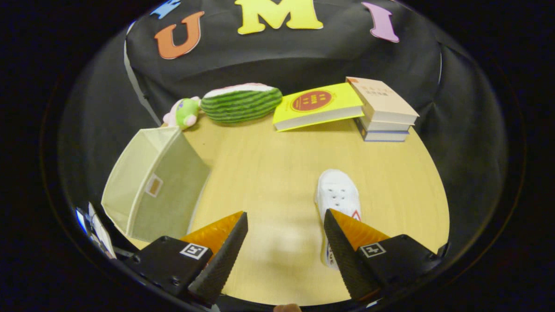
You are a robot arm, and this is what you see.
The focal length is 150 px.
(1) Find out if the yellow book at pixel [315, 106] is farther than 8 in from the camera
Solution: yes
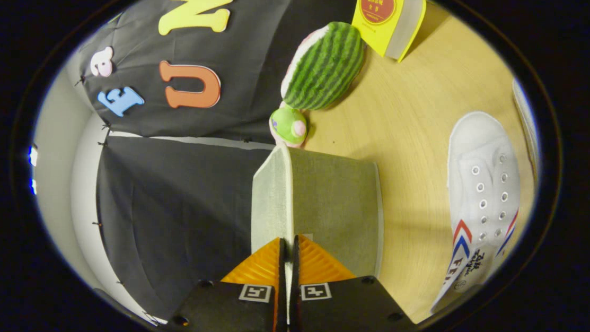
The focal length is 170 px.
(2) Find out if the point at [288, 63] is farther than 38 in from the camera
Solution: no
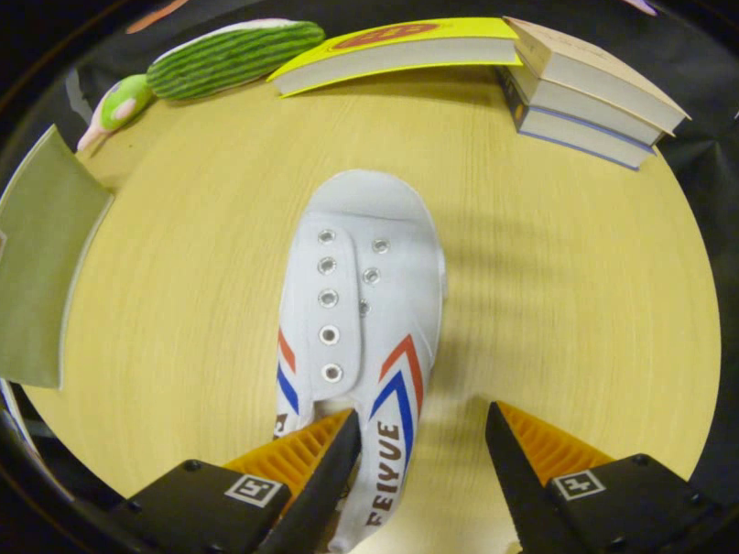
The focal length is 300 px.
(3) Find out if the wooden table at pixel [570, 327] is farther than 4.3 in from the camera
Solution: yes
